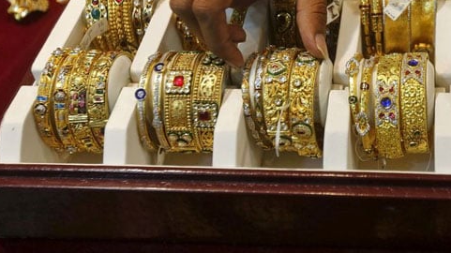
What's the depth of the stack of gold bangles at (283, 100) in this frame?
60.4 centimetres
What's the depth of the spot at pixel (185, 197) in this frame?
57.5 centimetres
What's the depth of the spot at pixel (125, 72) in this frame?
64.5 centimetres
What's the depth of the spot at pixel (276, 22) in this frame?
67.2 centimetres
What's the depth of the spot at pixel (224, 120) in this frame?
60.6 centimetres
Any idea how far the spot at pixel (224, 120) is from the stack of gold bangles at (283, 100)?
3.7 centimetres
